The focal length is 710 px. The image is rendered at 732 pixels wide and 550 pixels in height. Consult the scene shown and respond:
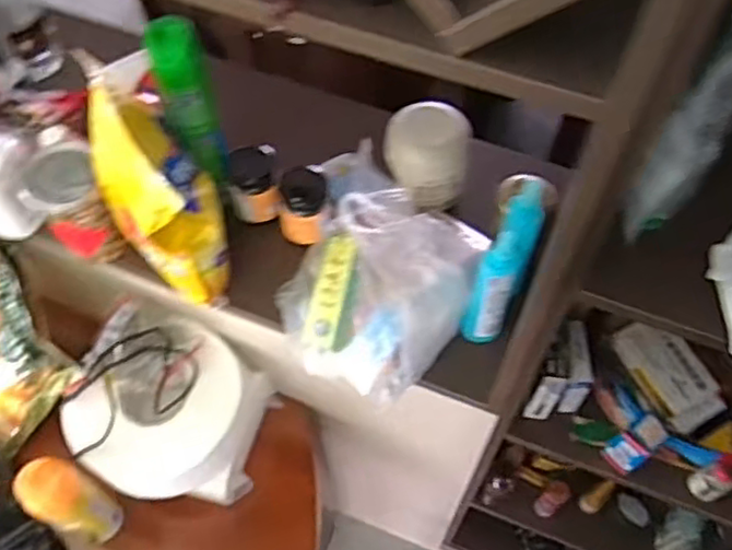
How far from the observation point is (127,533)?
40.40 inches

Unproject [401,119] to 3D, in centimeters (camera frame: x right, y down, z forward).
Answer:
(4.5, -19.2, 88.9)

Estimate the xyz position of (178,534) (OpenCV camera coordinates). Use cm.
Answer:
(-27.3, 37.9, 104.5)

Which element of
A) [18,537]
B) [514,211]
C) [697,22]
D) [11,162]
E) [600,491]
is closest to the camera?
[697,22]

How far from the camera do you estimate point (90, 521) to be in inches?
36.25

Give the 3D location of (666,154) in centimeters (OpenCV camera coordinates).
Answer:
(23.6, -9.4, 55.4)

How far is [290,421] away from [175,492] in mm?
203

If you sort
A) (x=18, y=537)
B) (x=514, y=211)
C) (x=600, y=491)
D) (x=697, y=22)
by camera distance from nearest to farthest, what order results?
(x=697, y=22) → (x=514, y=211) → (x=18, y=537) → (x=600, y=491)

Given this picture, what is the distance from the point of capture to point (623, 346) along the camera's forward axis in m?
0.91

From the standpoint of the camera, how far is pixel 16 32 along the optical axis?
41.54 inches

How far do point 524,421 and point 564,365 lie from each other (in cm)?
12.7

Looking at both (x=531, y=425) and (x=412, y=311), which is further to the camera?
(x=531, y=425)

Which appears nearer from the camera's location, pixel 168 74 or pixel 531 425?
pixel 168 74

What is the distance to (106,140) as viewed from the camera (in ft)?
2.56

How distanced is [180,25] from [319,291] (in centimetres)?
33.4

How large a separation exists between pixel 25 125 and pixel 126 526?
0.57 metres

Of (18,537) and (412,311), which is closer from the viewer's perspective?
(412,311)

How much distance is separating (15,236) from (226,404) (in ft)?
1.14

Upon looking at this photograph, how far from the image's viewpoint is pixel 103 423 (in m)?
0.91

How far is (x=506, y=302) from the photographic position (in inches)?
32.00

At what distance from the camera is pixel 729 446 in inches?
35.62

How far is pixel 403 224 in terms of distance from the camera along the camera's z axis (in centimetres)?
80.9

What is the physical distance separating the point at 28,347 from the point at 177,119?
0.36 meters
